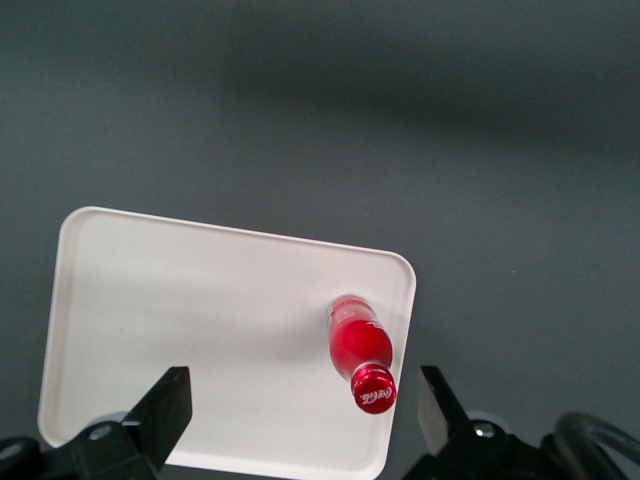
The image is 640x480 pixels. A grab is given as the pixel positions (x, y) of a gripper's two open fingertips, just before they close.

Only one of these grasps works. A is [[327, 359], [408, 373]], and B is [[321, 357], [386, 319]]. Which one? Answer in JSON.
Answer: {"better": "A", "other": "slips"}

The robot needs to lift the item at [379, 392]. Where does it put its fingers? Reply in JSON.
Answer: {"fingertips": [[329, 376], [397, 346]]}

